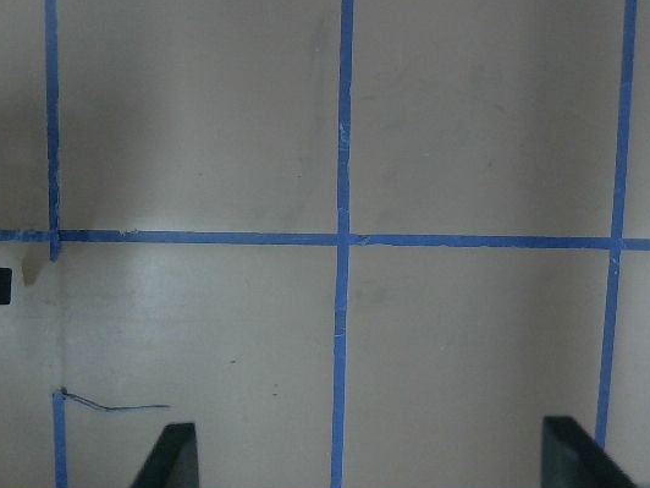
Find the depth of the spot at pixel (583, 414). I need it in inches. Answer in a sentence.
In this image, the depth of the spot at pixel (583, 414) is roughly 20.3 in.

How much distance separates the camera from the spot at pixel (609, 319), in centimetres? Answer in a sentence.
The camera sees the spot at pixel (609, 319) at a depth of 50.6 cm.

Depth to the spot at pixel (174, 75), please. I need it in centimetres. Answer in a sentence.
Seen from the camera, the spot at pixel (174, 75) lies at a depth of 46.9 cm.

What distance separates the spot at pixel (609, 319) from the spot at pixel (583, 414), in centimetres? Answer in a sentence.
From the spot at pixel (609, 319) to the spot at pixel (583, 414) it is 8.9 cm.

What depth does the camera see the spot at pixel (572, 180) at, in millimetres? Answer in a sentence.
Measured from the camera, the spot at pixel (572, 180) is 488 mm away.

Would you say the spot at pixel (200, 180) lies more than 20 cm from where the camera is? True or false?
True.

